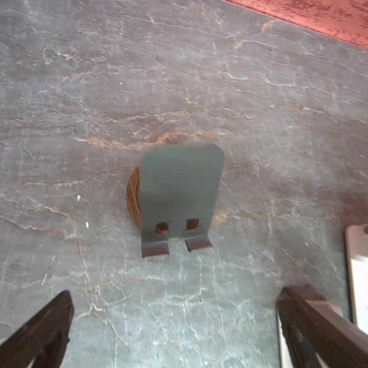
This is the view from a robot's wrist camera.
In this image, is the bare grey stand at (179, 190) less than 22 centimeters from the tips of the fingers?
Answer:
yes
